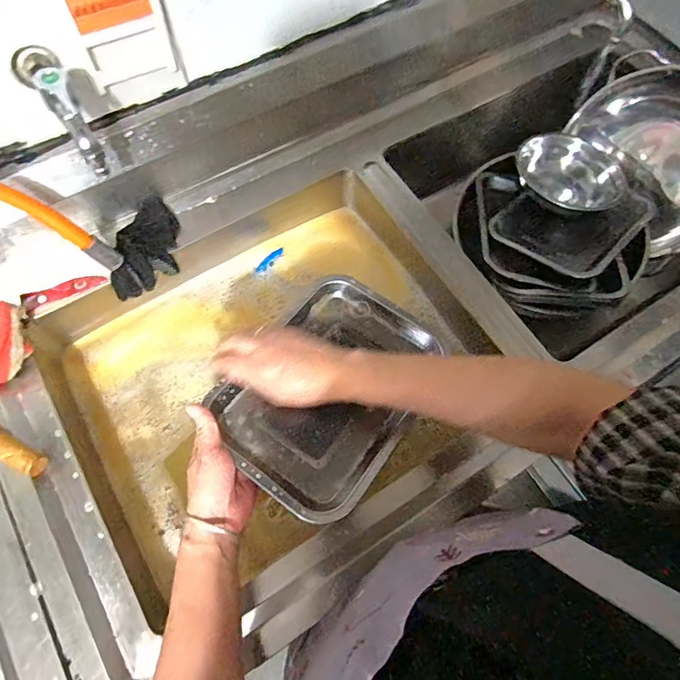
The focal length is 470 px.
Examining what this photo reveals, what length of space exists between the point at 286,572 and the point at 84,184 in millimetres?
564

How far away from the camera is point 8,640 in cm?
45.4

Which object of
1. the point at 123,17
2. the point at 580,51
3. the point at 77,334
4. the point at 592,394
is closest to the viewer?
the point at 592,394

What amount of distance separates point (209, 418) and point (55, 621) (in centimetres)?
25.3

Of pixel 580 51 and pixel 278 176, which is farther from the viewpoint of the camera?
pixel 580 51

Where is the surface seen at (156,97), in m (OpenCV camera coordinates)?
(-0.231, -0.306, 0.589)

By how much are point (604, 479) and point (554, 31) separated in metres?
0.885

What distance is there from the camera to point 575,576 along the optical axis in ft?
0.795

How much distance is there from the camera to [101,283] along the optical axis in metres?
0.640

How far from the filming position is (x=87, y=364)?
2.230 ft

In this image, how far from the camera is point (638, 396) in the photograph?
32.5 cm

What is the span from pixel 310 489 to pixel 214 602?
13.0cm

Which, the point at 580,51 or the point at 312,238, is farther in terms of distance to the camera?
the point at 580,51

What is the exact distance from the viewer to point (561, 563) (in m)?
0.256

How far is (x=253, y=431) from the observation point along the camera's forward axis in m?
0.495

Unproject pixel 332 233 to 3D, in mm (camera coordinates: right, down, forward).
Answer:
(-12, -171, 747)

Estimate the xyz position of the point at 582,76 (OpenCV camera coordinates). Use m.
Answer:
(0.474, -0.516, 0.912)

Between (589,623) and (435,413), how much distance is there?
0.233 meters

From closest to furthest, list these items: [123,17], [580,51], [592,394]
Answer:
1. [592,394]
2. [123,17]
3. [580,51]

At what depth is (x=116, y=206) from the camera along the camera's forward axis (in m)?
0.633

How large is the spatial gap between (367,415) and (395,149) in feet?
2.327

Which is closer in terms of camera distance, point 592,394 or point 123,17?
point 592,394

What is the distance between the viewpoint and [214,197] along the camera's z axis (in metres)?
0.685
